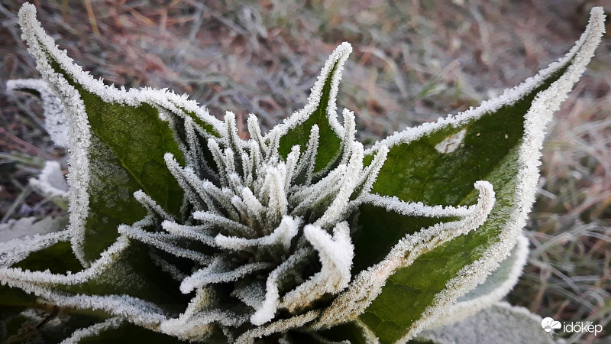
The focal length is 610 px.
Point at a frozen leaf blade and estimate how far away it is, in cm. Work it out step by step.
Position in the image: (111, 144)
Edges: (28, 4), (140, 217)
Span in pixels = √((140 − 28)² + (217 − 4)²) = 241 px
True span ≈ 5.9 cm
Distance from the camera = focal length × true span ÷ span in pixels = 610 × 5.9 ÷ 241 = 14.9 cm
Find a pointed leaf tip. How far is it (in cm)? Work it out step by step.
Position in the image: (318, 115)
Edges: (315, 173), (344, 42)
Span in pixels = √((344 − 315)² + (173 − 42)²) = 134 px
True span ≈ 3.5 cm
Distance from the camera = focal length × true span ÷ span in pixels = 610 × 3.5 ÷ 134 = 15.9 cm
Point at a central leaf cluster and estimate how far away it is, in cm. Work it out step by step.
Position in the image: (259, 219)
Edges: (121, 233), (369, 189)
Span in pixels = √((369 − 121)² + (233 − 189)²) = 252 px
True span ≈ 5.8 cm
Distance from the camera = focal length × true span ÷ span in pixels = 610 × 5.8 ÷ 252 = 14.0 cm
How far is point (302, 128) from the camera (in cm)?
16.4
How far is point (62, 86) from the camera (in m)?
0.141
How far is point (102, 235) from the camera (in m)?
0.153
